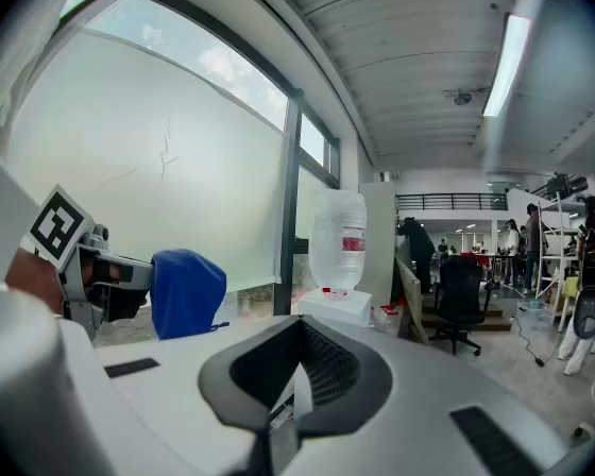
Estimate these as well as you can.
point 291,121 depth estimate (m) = 1.25
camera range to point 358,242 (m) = 0.64
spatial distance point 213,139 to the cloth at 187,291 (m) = 0.95
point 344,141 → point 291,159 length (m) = 1.22
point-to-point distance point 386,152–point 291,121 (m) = 2.23
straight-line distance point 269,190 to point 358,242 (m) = 0.80
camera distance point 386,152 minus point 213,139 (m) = 1.77
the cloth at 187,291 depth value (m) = 0.17
